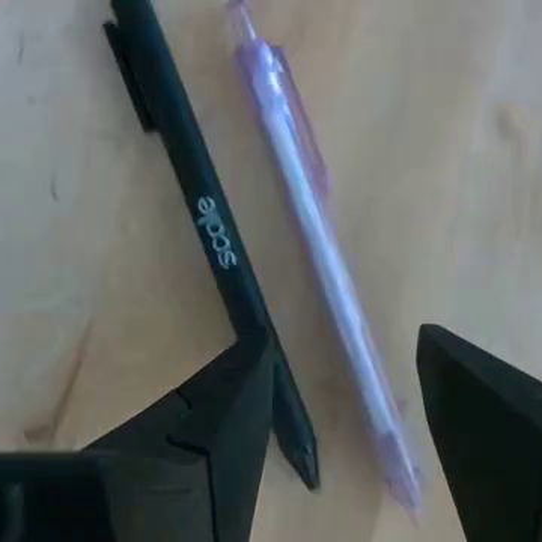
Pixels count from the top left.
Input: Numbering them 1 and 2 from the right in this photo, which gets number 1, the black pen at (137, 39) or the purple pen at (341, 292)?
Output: the purple pen
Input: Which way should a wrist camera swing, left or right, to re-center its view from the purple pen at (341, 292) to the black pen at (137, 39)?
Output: left
